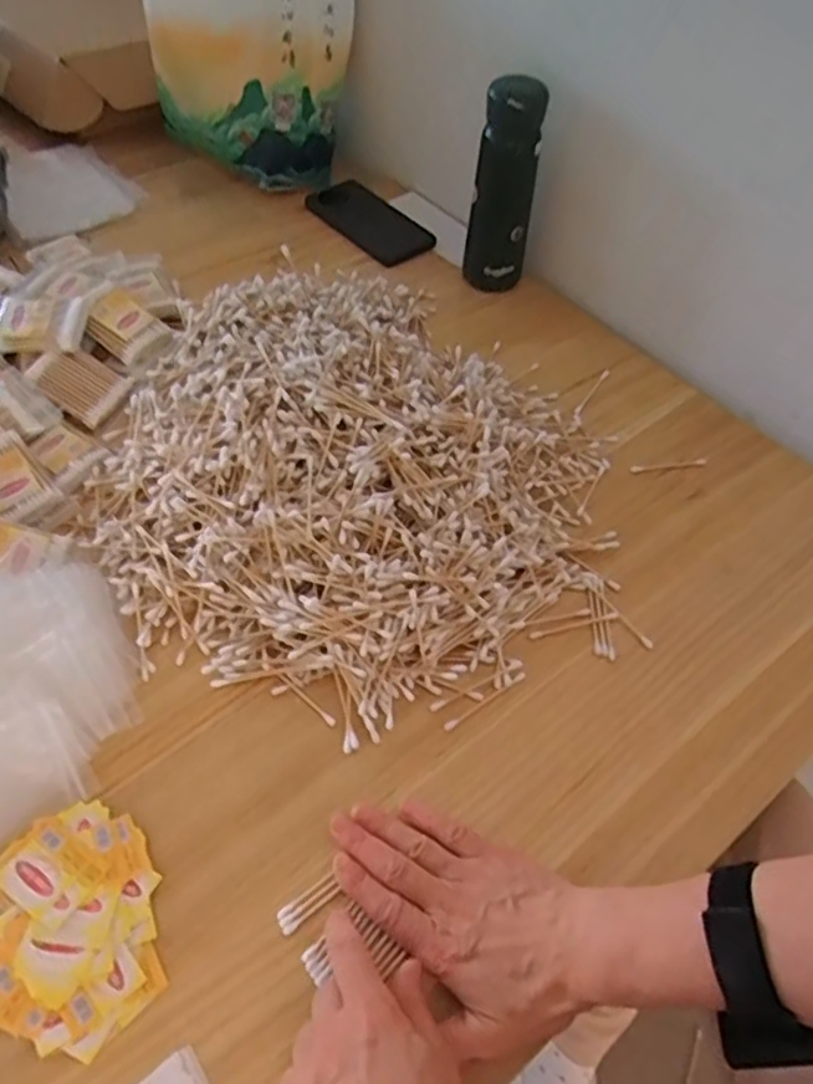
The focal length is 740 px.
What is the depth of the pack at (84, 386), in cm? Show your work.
Edge pixels: (38, 356), (116, 410)
True span: about 8.2 cm
Span in pixels = sqrt((116 - 38)^2 + (410 - 356)^2) = 95 px
Depth = focal length * true span / span in pixels = 740 * 8.2 / 95 = 63.9 cm
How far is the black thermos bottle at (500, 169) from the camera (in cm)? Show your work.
Edge pixels: (519, 73), (486, 292)
True span: about 21.8 cm
Span in pixels = sqrt((519 - 486)^2 + (292 - 73)^2) = 221 px
Depth = focal length * true span / span in pixels = 740 * 21.8 / 221 = 73.0 cm
